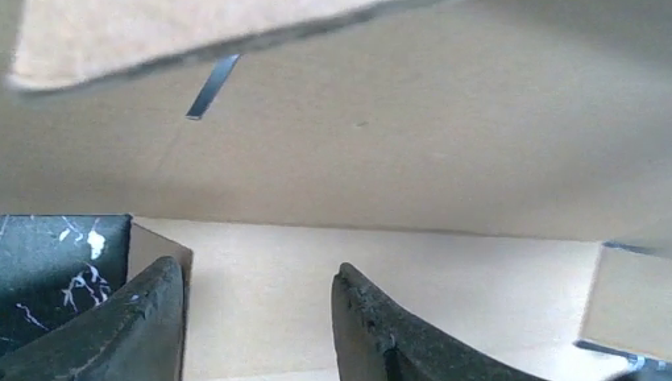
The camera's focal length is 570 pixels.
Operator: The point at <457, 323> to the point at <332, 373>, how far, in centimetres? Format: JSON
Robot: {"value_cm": 7.6}
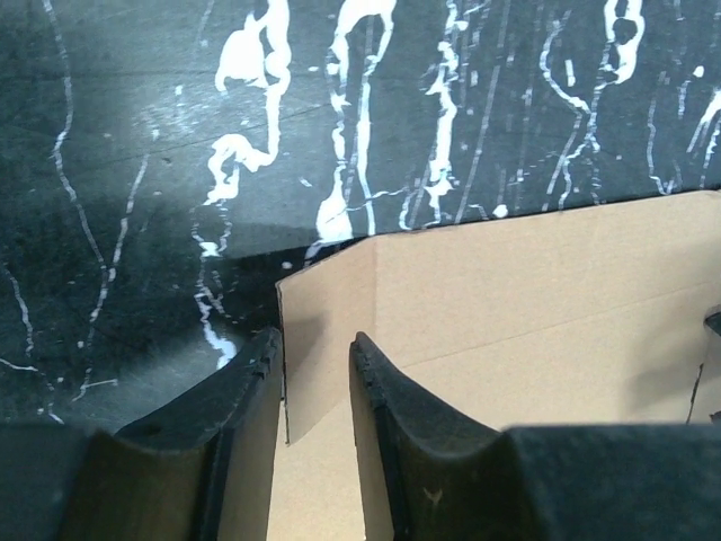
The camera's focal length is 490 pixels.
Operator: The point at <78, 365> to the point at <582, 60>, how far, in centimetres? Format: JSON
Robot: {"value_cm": 22.8}
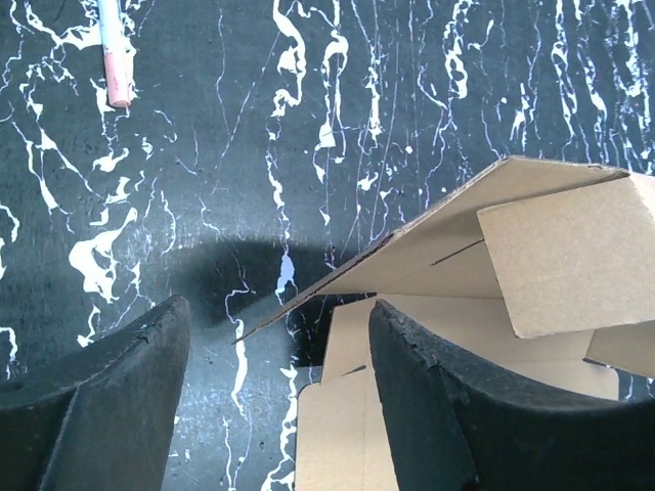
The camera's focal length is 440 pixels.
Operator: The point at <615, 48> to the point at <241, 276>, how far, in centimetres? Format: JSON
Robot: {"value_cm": 53.6}
